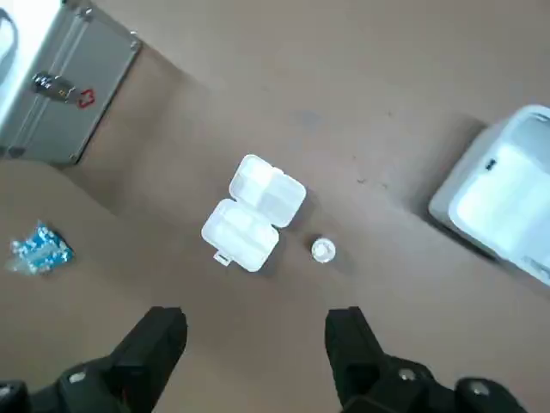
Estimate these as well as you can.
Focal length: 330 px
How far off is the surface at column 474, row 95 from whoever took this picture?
454 millimetres
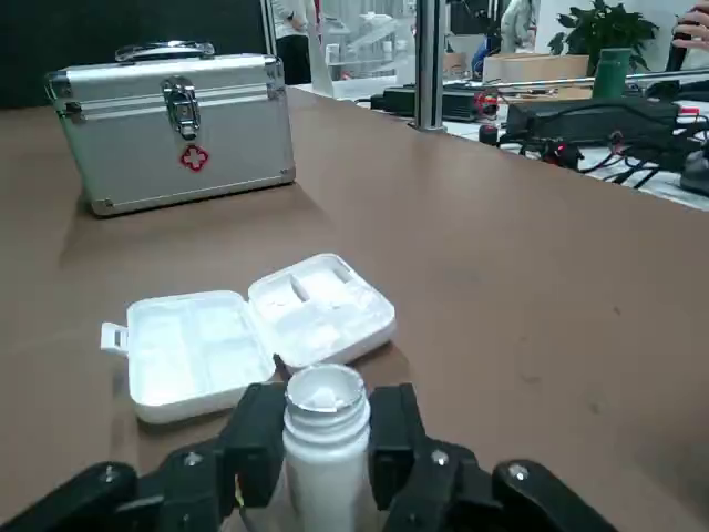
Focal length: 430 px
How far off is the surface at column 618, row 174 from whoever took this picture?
556 millimetres
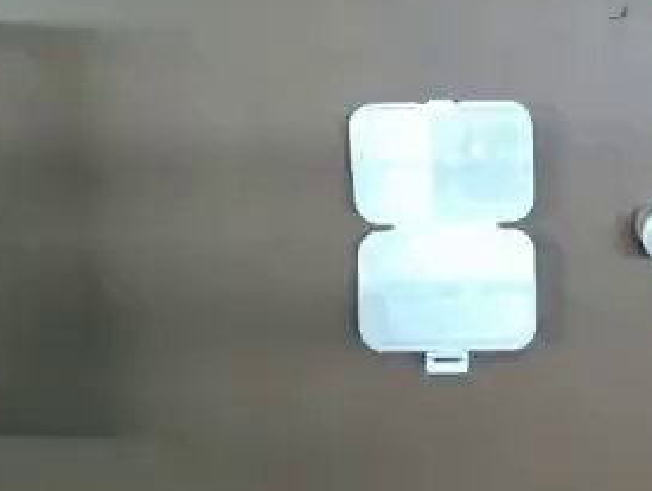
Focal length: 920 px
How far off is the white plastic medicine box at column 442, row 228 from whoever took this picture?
565 millimetres
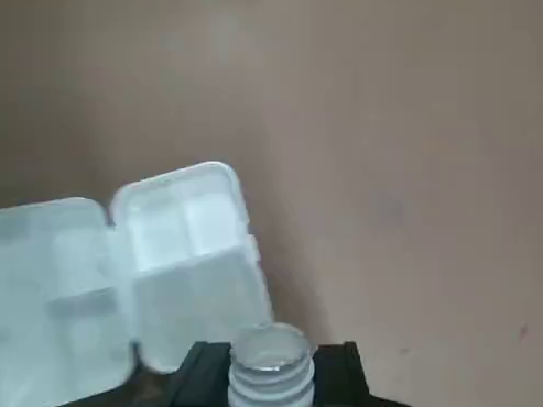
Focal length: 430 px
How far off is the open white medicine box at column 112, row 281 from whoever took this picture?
242 millimetres
